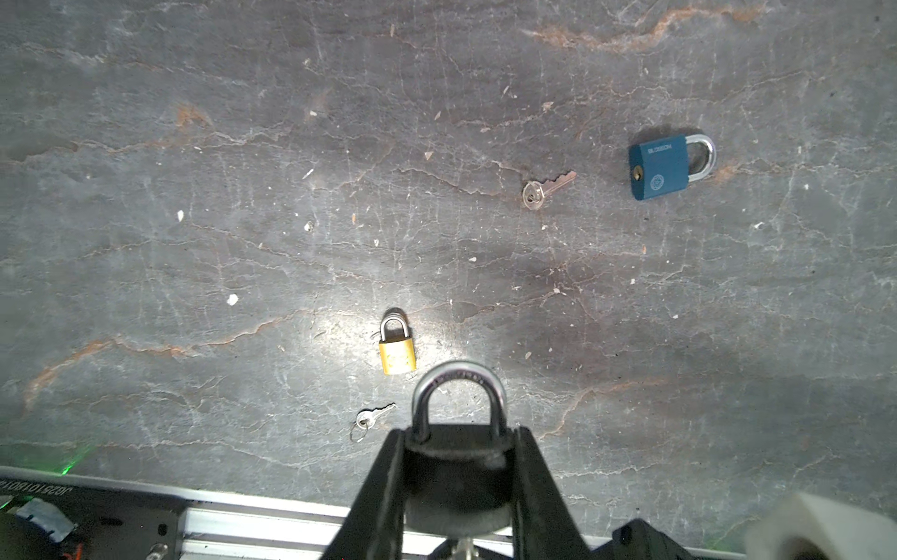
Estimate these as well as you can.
Input: To switch this shot from landscape to portrait, suppose you rotate it a quarter turn to the right, clockwise. Would the blue padlock at (x=658, y=160) then sit below or above the smaller brass padlock at (x=397, y=351)?
Output: Below.
Input: In a pixel editor, which arrow, left or right, would you hold to drag a marker placed on the smaller brass padlock at (x=397, y=351) over to the key at (x=537, y=191)?
Output: Right.
Input: Turning the camera which way, left or right, would succeed in moving the blue padlock at (x=658, y=160) toward the centre of the frame?
Output: Right.
